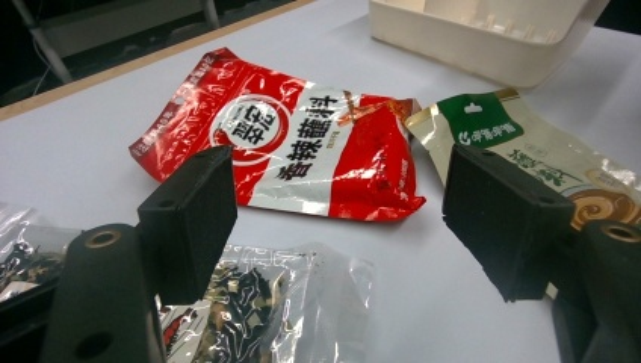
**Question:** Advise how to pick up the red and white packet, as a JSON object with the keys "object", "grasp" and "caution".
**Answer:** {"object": "red and white packet", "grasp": "pinch the packet across its narrower width or by a sealed end", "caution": "use gentle force, as the flexible packaging can deform or tear"}

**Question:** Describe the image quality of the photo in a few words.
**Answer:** Slightly soft and grainy, but readable

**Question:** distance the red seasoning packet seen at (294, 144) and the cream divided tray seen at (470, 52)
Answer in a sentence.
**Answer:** In the real scene, the red seasoning packet seen at (294, 144) and the cream divided tray seen at (470, 52) are separated by 21.4 cm, point to point.

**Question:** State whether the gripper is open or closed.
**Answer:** Open

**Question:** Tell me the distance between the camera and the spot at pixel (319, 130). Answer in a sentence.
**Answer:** The spot at pixel (319, 130) sits 28.5 cm from the camera.

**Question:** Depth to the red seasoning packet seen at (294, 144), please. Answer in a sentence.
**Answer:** Judging by eye, the red seasoning packet seen at (294, 144) is 27.6 cm from the camera.

